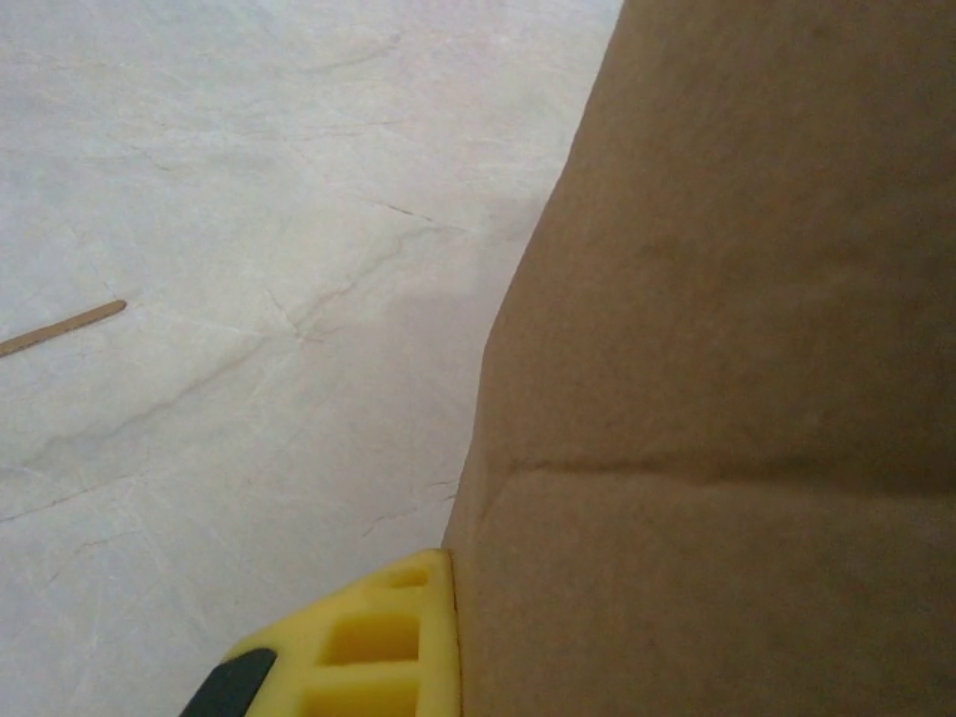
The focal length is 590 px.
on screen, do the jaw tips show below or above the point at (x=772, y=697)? above
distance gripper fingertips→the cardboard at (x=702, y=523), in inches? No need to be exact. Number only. 2
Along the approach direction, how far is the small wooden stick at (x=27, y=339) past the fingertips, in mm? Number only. 87
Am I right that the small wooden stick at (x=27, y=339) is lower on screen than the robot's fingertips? no
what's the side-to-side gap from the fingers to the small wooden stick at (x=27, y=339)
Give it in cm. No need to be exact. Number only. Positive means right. -13
